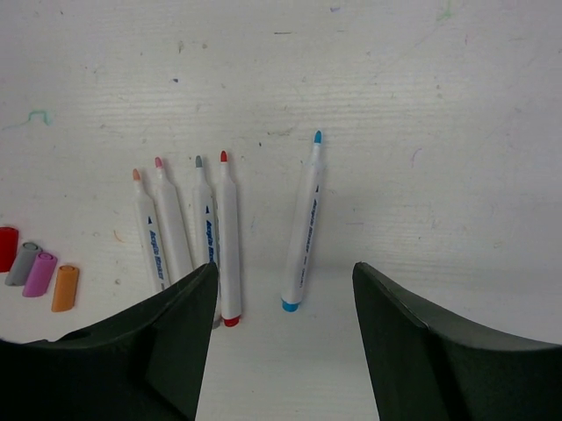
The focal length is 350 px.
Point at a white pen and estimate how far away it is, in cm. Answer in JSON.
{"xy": [311, 179], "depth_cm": 20.7}
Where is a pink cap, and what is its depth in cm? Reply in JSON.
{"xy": [39, 276], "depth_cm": 23.4}
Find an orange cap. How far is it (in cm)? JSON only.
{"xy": [67, 275], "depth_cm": 23.3}
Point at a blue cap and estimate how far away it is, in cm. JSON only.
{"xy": [290, 307], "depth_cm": 21.8}
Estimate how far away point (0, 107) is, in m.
0.228
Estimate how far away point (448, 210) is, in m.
0.208
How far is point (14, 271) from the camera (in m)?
0.232
